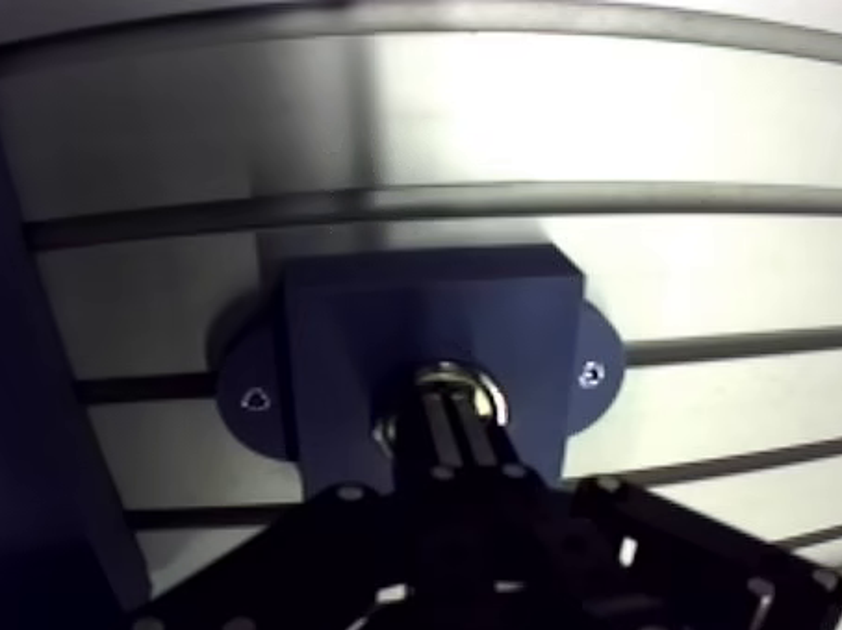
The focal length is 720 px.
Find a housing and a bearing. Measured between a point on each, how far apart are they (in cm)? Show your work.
Housing: at (369, 334), depth ≈ 17.2 cm
Bearing: at (488, 397), depth ≈ 17.1 cm
Gap in the image plane ≈ 3.3 cm
Depth gap = 17.2 − 17.1 = 0.1 cm
Distance = √(gap in the image plane² + depth gap²) = √(3.3² + 0.1²) = 3.3 cm
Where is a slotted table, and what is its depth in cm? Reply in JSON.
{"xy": [759, 147], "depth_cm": 17.4}
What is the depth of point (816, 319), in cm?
20.0
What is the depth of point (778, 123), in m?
0.170
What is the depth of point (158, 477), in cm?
22.2
